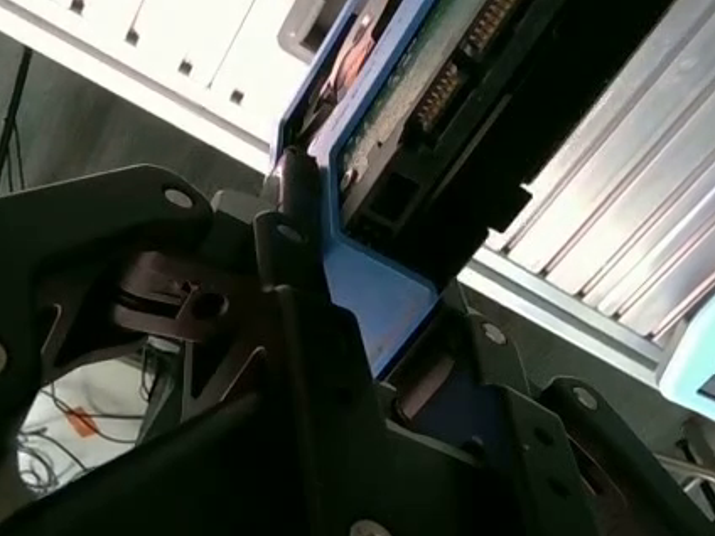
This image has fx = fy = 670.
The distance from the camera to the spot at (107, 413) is 150 centimetres.
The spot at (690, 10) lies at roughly 45 centimetres from the camera.
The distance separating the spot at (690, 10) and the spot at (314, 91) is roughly 34 centimetres.
